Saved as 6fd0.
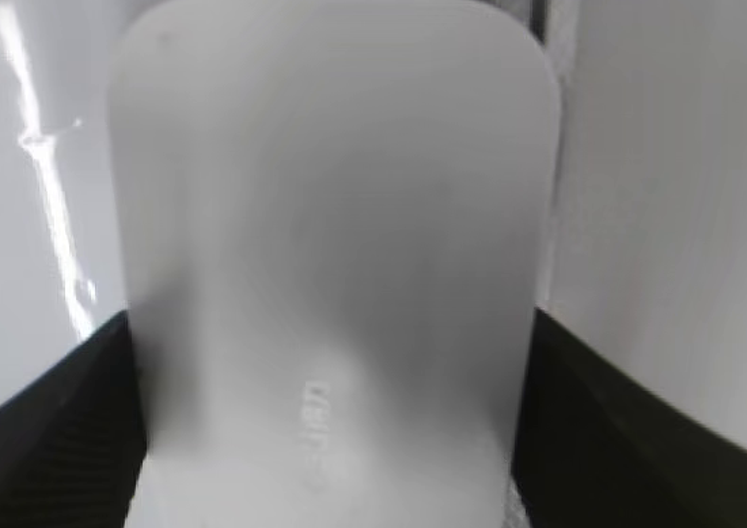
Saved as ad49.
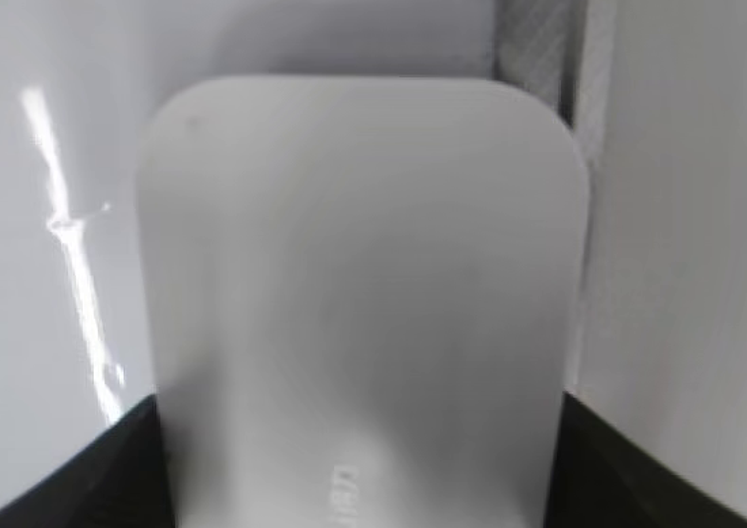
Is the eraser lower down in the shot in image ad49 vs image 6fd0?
yes

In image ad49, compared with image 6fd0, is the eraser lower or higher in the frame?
lower

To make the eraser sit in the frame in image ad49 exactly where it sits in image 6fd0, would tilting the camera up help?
no

